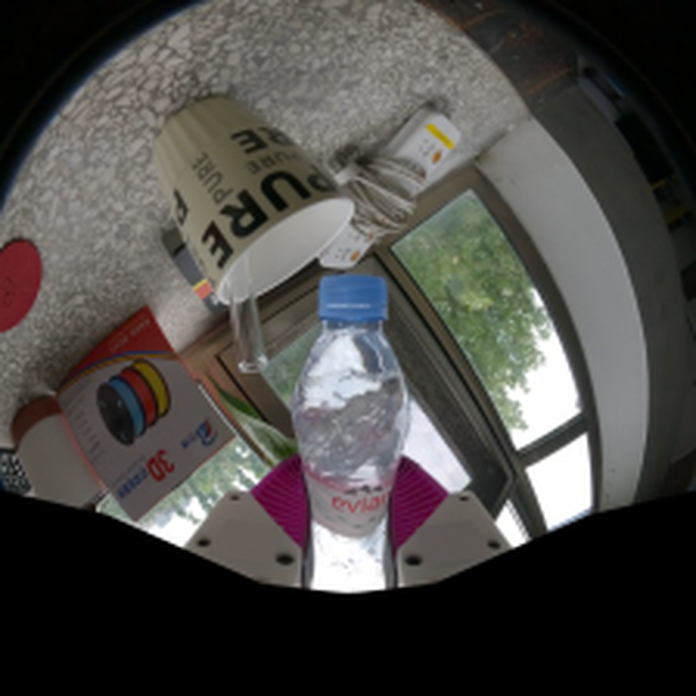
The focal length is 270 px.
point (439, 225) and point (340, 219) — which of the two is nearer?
point (340, 219)

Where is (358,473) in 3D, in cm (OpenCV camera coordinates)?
(0.4, 4.9, 9.7)

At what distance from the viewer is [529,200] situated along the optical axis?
24.07 inches

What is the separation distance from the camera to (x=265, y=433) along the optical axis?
0.867ft

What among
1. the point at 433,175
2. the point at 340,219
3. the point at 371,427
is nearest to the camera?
the point at 371,427

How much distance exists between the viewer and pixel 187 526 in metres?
0.489

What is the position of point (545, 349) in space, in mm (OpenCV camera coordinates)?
(727, 9, 811)

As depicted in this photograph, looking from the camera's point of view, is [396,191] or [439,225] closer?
[396,191]

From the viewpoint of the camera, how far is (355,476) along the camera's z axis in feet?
0.319

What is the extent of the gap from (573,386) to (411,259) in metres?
0.831

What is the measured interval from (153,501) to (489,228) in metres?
1.064

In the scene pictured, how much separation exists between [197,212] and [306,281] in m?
0.581

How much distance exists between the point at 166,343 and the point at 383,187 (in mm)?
346

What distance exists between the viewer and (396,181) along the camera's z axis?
12.78 inches

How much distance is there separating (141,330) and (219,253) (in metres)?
0.265

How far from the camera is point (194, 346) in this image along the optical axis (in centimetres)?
56.1

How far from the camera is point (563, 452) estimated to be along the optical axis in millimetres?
832

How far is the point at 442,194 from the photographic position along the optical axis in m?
0.754

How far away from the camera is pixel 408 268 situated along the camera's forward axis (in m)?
0.903

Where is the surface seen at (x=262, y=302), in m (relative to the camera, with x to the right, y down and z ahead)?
(-0.208, -0.107, 0.629)

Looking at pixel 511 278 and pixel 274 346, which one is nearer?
pixel 274 346

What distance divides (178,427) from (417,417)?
2.295 ft

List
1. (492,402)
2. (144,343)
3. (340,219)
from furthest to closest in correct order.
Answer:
1. (492,402)
2. (144,343)
3. (340,219)
